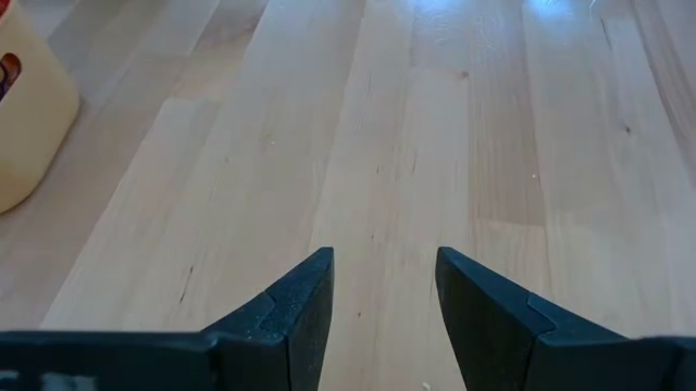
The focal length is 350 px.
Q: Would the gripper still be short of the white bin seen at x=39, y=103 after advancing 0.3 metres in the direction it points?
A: no
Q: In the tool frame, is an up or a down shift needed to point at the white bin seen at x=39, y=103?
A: up
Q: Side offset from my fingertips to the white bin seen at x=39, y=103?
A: left 22 centimetres
